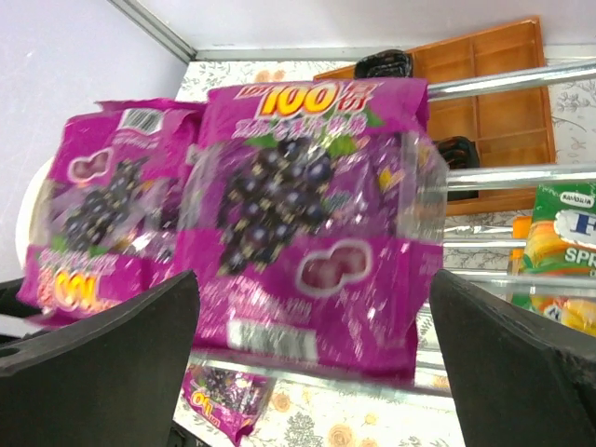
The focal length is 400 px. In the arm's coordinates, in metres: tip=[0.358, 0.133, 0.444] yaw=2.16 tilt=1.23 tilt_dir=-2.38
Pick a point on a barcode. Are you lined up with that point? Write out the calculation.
Barcode: pixel (286, 342)
Where the gripper would land if it went straight down: (352, 292)
Error right in the image ~ -0.036 m
Error up in the image ~ -0.021 m
Image right, in the arm's axes = (cos(yaw), sin(yaw)) = (cos(2.16), sin(2.16)) = (-0.556, 0.831)
Image up, in the arm's axes = (-sin(yaw), cos(yaw)) = (-0.831, -0.556)
Move = error right * image right + error up * image up = -0.036 * (-0.556, 0.831) + (-0.021) * (-0.831, -0.556) = (0.037, -0.018) m
Target = tip + move = (0.358, 0.133) + (0.037, -0.018) = (0.395, 0.115) m
Distance to move = sqrt(0.037**2 + (-0.018)**2) = 0.041 m
Lined up (within 0.02 m)? 0.041 >= 0.02, so no
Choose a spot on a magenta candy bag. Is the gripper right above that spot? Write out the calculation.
Magenta candy bag: pixel (316, 188)
Where the gripper would land if it went straight down: (352, 292)
Error right in the image ~ -0.015 m
Error up in the image ~ 0.051 m
Image right, in the arm's axes = (cos(yaw), sin(yaw)) = (cos(2.16), sin(2.16)) = (-0.556, 0.831)
Image up, in the arm's axes = (-sin(yaw), cos(yaw)) = (-0.831, -0.556)
Move = error right * image right + error up * image up = -0.015 * (-0.556, 0.831) + 0.051 * (-0.831, -0.556) = (-0.034, -0.041) m
Target = tip + move = (0.358, 0.133) + (-0.034, -0.041) = (0.324, 0.092) m
Distance to move = sqrt((-0.034)**2 + (-0.041)**2) = 0.053 m
Lined up (within 0.02 m)? 0.053 >= 0.02, so no
